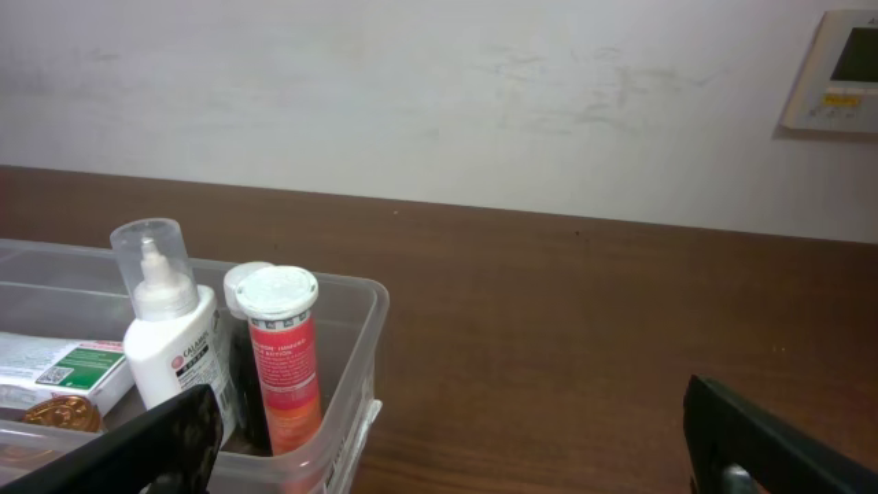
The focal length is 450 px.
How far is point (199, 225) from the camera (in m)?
0.549
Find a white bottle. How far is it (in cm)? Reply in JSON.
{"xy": [174, 342], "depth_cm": 22.6}
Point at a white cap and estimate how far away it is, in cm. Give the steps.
Position in the image: (279, 290)
Endpoints: (238, 293), (317, 293)
Size in pixels = 317 − 238 = 79 px
Real size ≈ 3.3 cm
Depth = focal length × real size / size in pixels = 450 × 3.3 / 79 = 18.8 cm
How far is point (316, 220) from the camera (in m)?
0.574
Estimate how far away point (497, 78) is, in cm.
55.3
